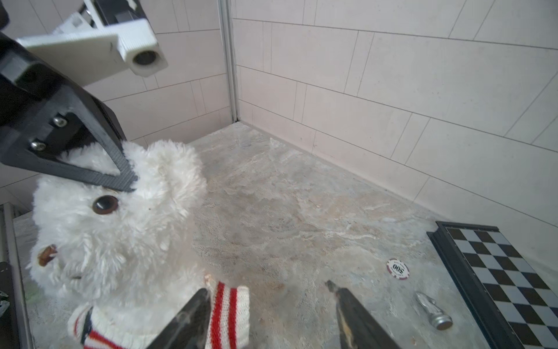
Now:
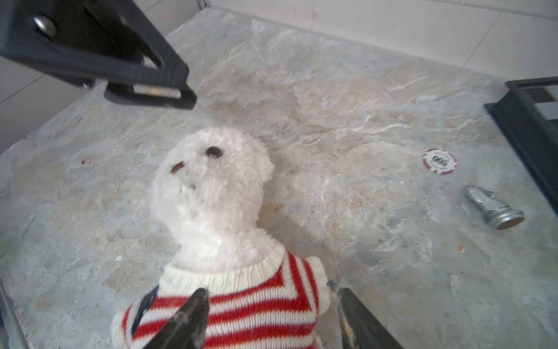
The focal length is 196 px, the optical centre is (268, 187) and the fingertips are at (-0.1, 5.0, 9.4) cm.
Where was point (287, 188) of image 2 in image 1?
[287, 271]
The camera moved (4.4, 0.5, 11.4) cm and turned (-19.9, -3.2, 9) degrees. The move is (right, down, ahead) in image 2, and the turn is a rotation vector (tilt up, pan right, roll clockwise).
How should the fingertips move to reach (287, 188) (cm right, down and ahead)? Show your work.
Same point in image 1: (287, 271)
Lens distortion: small
Corrected for the turn = (287, 271) rotated by (19.9, 3.2, -9) degrees = (303, 194)
Disparity in x = 303 - 287 = 16 px
Pixels from centre = 303 - 268 = 35 px
Depth = (focal length * move right - pixels from centre * move ahead) / disparity = (196 * 4.4 - 35 * 11.4) / 16 = (862.4 - 399) / 16 = 463.4 / 16 = 29.0 cm
Right of the camera = (x - centre x) * depth / focal length = (287 - 268) * 29.0 / 196 = 2.8 cm
Down from the camera = (y - centre y) * depth / focal length = (188 - 187) * 29.0 / 196 = 0.1 cm
Offset = (right, down, depth) - fingertips = (2.8, 0.1, 29.0) - (-0.1, 5.0, 9.4) = (2.9, -4.9, 19.6) cm
Would closing now pinch that exact spot? no
